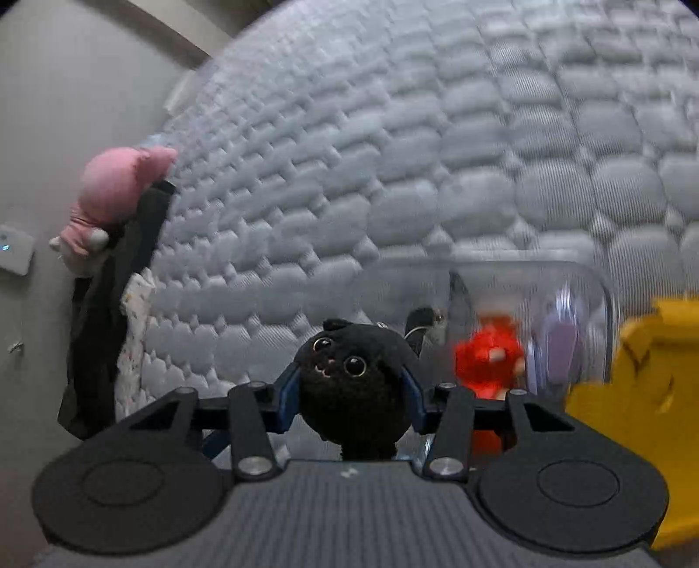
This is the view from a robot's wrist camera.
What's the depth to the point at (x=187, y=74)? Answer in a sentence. The picture puts the point at (x=187, y=74) at a depth of 105.2 cm.
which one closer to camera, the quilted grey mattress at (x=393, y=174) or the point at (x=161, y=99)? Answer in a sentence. For the quilted grey mattress at (x=393, y=174) versus the point at (x=161, y=99), closer to the camera is the quilted grey mattress at (x=393, y=174).
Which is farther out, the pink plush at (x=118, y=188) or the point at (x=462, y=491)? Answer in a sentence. Given the pink plush at (x=118, y=188) and the point at (x=462, y=491), the farther one from the lens is the pink plush at (x=118, y=188).
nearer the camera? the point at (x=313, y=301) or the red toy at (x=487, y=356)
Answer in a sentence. Between the point at (x=313, y=301) and the red toy at (x=487, y=356), the one closer to the camera is the red toy at (x=487, y=356).
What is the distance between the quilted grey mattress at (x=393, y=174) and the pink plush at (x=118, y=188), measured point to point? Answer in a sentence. A straight line from the quilted grey mattress at (x=393, y=174) to the pink plush at (x=118, y=188) would be 77.5 cm long.
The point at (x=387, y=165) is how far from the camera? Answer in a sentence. The estimated depth of the point at (x=387, y=165) from the camera is 32.9 cm.
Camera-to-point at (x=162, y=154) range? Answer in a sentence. The camera depth at the point at (x=162, y=154) is 71.5 cm.
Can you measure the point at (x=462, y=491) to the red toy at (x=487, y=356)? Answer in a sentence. The point at (x=462, y=491) and the red toy at (x=487, y=356) sit about 15.0 cm from each other.
